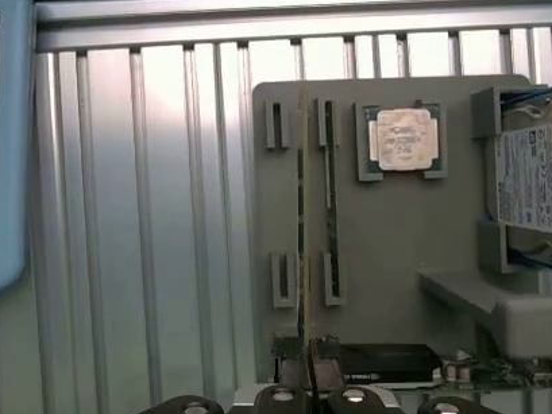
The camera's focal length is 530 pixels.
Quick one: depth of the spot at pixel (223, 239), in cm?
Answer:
Its depth is about 39.5 cm.
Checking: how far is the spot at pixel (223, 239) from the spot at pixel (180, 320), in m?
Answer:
About 0.068 m, straight-line.
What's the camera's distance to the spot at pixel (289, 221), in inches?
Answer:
I'd say 15.3 in.
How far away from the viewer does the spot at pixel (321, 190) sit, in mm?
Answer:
Somewhere near 388 mm.
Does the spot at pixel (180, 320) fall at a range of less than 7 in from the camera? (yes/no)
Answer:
no
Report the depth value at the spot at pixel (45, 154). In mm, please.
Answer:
Roughly 389 mm.
